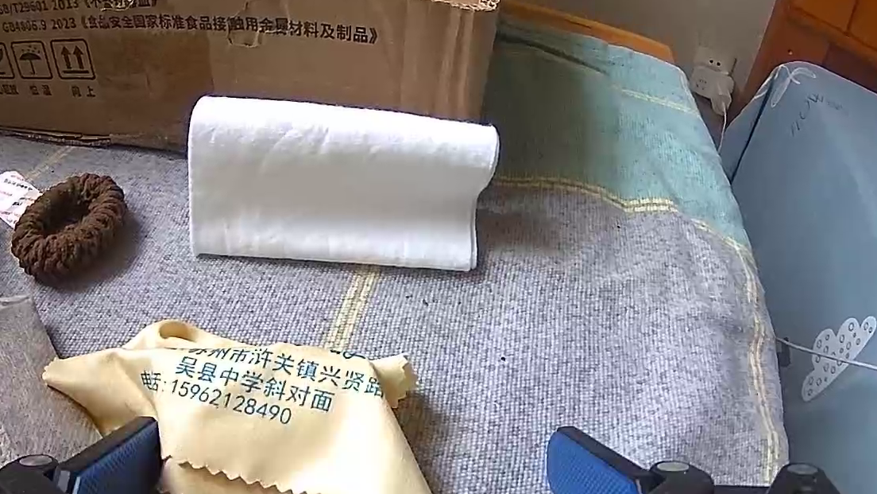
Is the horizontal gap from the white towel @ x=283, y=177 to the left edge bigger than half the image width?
no

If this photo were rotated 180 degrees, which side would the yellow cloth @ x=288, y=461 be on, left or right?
right

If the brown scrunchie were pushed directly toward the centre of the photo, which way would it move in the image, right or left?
right

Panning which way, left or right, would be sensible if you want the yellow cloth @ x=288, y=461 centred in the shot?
left

